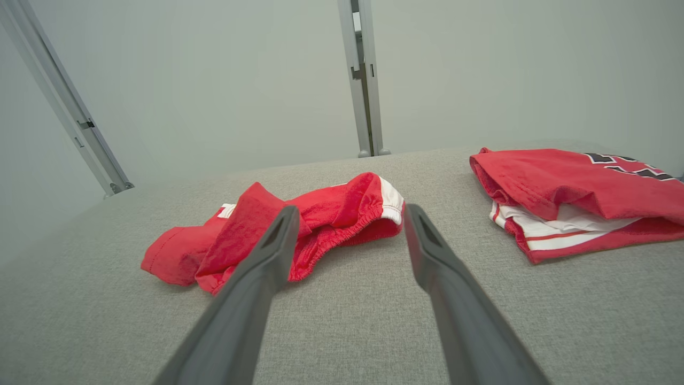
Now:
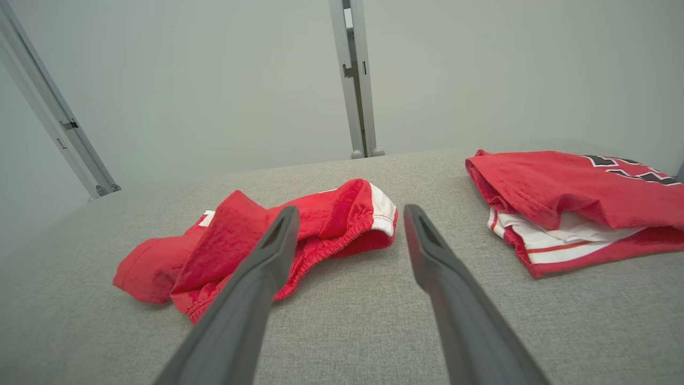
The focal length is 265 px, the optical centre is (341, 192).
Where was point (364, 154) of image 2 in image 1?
[371, 153]
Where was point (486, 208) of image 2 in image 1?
[489, 202]
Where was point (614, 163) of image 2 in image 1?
[612, 160]
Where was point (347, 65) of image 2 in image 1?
[355, 67]
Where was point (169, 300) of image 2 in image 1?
[193, 282]
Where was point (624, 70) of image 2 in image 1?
[628, 72]
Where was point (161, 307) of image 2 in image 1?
[185, 289]
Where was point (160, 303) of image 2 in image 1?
[185, 285]
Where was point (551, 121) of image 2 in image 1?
[556, 122]
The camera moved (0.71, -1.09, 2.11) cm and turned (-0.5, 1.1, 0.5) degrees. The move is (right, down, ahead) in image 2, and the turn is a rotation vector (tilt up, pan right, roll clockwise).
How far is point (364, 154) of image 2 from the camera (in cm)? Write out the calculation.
Match in image 1: (371, 153)
Lens distortion: small
Corrected for the turn = (371, 153) rotated by (0.5, -1.1, -0.5) degrees = (366, 150)
Disparity in y = 150 - 154 = -4 px, too small to triangulate
Estimated depth ~ 90.6 cm
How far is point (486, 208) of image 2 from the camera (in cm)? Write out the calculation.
Match in image 1: (489, 202)
Lens distortion: small
Corrected for the turn = (489, 202) rotated by (0.5, -1.1, -0.5) degrees = (482, 198)
Disparity in y = 198 - 208 = -10 px
Pixels from centre = 198 - 192 = 6 px
Depth = (focal length * move down - pixels from centre * move ahead) / disparity = (265 * (-1.09) - 6 * 2.11) / (-10) = (-288.85 - 12.66) / (-10) = -301.51 / (-10) = 30.2 cm
